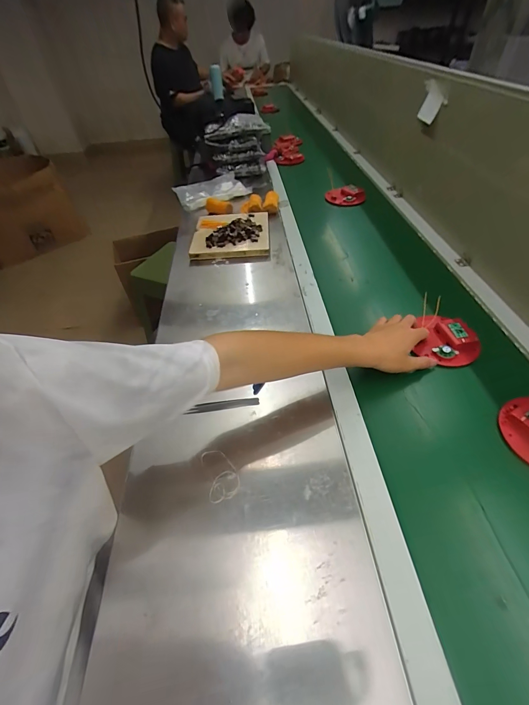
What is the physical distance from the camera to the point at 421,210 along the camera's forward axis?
3.143 ft

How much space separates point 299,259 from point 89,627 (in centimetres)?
72.0

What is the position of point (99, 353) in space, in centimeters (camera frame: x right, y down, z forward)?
(-14.3, 0.1, 27.8)

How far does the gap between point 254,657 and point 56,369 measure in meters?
0.682

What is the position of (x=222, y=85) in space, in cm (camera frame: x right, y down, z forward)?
(-27.0, -171.7, 206.1)

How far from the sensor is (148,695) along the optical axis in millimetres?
531

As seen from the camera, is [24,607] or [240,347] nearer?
[24,607]

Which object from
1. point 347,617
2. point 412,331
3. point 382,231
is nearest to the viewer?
point 412,331

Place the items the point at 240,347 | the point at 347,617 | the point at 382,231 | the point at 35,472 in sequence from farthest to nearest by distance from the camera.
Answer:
the point at 382,231 → the point at 347,617 → the point at 240,347 → the point at 35,472

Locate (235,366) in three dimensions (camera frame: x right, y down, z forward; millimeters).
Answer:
(-36, 18, 391)

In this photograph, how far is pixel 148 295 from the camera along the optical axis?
4.262 feet

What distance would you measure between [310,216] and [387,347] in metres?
0.668

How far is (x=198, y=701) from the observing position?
0.558 metres

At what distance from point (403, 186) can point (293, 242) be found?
0.406 metres

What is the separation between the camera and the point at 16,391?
21.1 centimetres

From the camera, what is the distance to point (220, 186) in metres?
1.050

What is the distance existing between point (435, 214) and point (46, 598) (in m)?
1.166

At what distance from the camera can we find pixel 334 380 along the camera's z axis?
1.573 ft

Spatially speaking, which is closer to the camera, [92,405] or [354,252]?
[92,405]

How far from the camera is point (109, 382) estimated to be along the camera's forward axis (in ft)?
0.872

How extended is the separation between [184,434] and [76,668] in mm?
278

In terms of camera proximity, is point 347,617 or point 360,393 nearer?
point 360,393

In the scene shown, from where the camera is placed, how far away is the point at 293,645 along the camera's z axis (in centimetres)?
61.7
